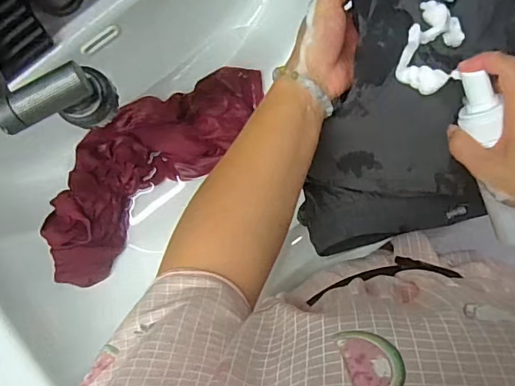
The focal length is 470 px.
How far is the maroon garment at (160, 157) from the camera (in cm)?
62.7
